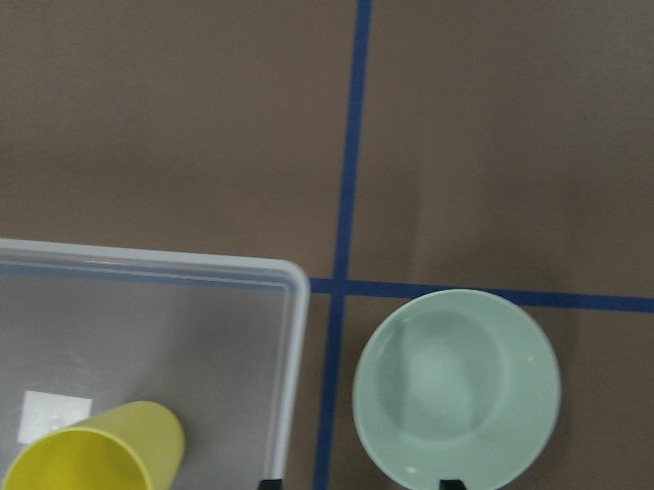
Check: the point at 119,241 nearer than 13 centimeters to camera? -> No.
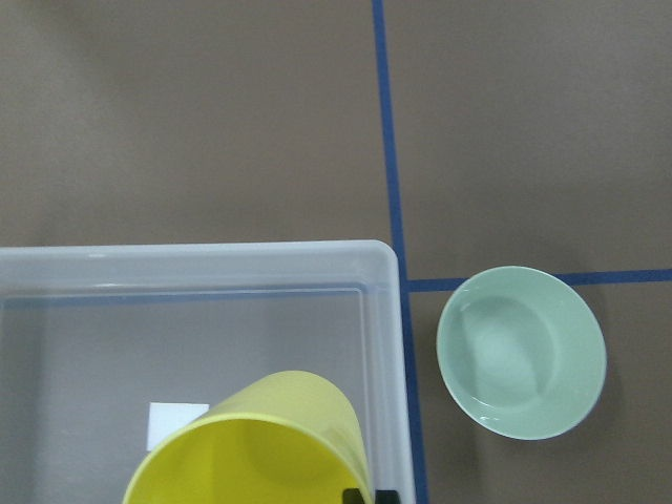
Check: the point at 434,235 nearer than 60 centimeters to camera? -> Yes.
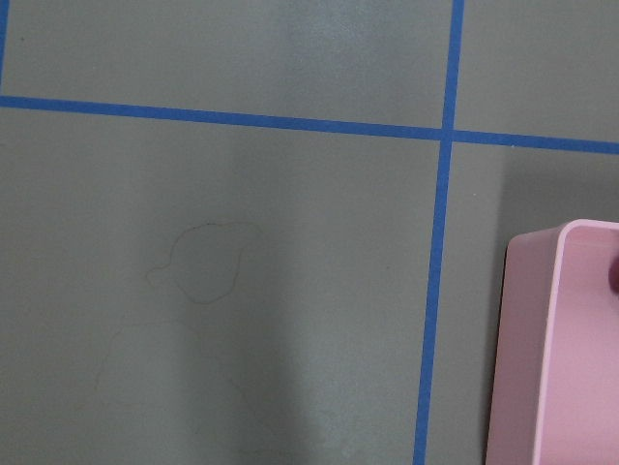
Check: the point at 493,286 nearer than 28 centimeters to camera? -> No.
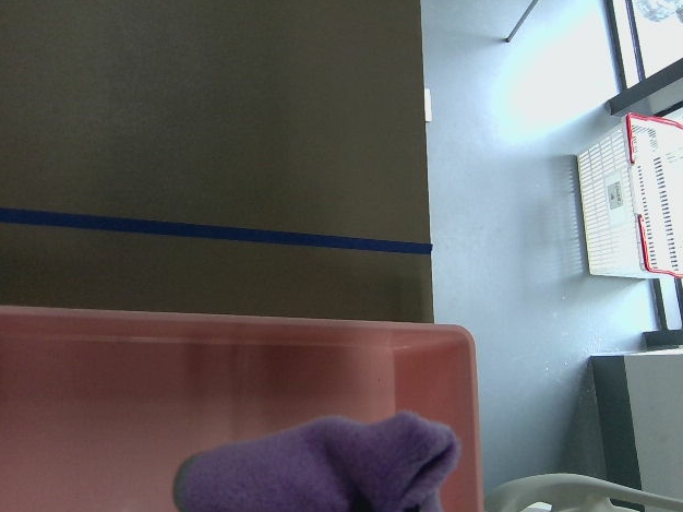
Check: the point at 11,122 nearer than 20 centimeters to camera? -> No.
